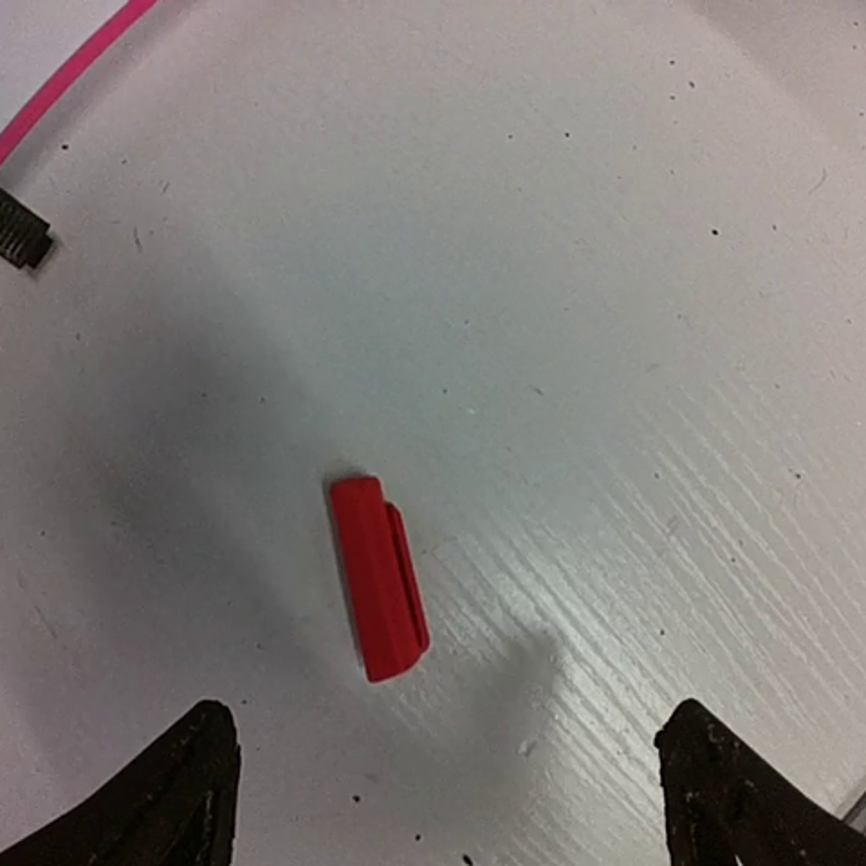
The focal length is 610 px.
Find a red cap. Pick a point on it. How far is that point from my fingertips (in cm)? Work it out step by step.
Where the fingertips would meet: pixel (457, 732), depth ≈ 9.4 cm
Red cap: pixel (377, 578), depth ≈ 12.2 cm
Forward = object depth - fingertip depth = 12.2 - 9.4 = 2.8 cm
Right of the fingertips ≈ -1.6 cm
Down from the fingertips ≈ -2.0 cm
Distance = √(forward² + right² + down²) = √(2.8² + (-1.6)² + (-2.0)²) = 3.8 cm
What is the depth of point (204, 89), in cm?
14.7
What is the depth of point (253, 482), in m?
0.130
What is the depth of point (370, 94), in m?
0.152
